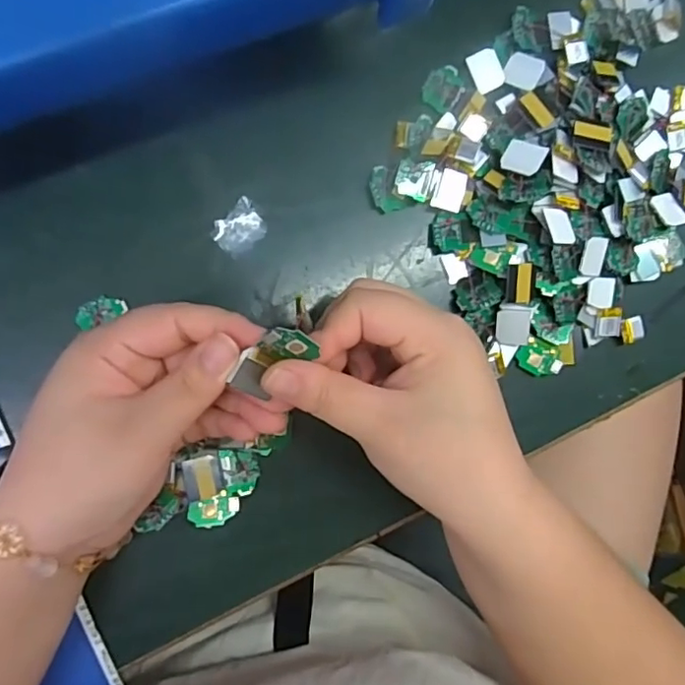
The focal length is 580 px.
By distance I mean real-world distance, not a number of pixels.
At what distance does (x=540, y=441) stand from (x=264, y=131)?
237mm

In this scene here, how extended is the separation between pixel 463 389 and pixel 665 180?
214mm

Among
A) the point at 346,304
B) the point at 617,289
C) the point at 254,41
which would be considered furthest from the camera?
the point at 617,289

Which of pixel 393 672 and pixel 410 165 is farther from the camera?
pixel 410 165

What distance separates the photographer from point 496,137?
324 mm

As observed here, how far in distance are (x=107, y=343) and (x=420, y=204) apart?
18.3 centimetres

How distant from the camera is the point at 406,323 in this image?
23.4cm

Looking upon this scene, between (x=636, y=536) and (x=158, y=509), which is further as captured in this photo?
(x=636, y=536)

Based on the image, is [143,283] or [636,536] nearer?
[143,283]

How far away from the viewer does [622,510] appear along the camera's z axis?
0.429 metres

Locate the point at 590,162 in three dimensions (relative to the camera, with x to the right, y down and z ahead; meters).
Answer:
(0.139, -0.101, 0.323)

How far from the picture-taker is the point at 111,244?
0.299 m

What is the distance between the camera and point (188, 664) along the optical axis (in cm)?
35.4

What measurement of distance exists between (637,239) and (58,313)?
31.9 centimetres

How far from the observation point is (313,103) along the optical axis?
0.316 m

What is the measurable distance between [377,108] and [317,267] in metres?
0.095

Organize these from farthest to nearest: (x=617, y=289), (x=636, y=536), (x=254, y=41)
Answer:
1. (x=636, y=536)
2. (x=617, y=289)
3. (x=254, y=41)

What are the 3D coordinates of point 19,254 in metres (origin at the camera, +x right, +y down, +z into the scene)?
(-0.165, -0.045, 0.294)

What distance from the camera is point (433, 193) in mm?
320

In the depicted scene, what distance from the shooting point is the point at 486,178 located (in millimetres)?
325

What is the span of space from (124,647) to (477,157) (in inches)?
12.81

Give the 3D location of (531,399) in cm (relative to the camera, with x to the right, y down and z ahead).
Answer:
(11.1, 3.3, 33.8)

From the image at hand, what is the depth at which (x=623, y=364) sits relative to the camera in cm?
34.7
